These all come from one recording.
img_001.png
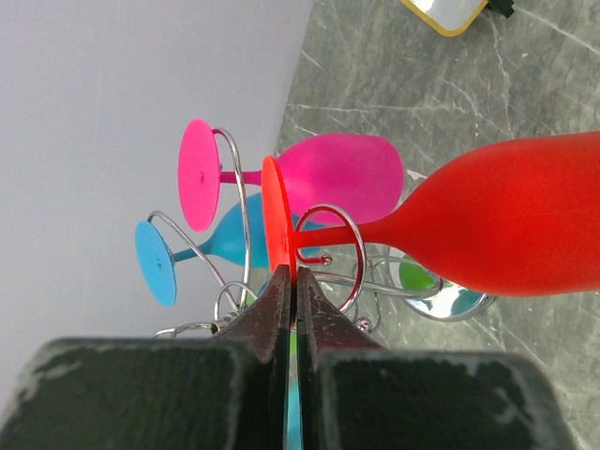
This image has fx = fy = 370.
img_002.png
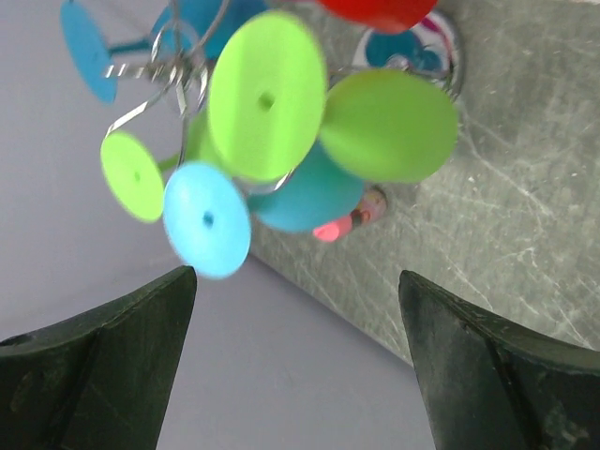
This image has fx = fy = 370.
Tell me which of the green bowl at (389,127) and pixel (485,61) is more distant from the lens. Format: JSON {"answer": "pixel (485,61)"}
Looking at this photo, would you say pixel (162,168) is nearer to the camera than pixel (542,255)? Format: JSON {"answer": true}
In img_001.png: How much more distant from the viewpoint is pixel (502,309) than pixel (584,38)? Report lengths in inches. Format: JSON {"answer_in": 2.6}
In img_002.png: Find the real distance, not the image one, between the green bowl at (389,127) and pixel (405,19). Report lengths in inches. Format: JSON {"answer_in": 3.5}
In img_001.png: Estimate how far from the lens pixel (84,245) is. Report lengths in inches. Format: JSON {"answer_in": 20.8}
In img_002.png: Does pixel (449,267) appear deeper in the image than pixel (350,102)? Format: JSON {"answer": true}
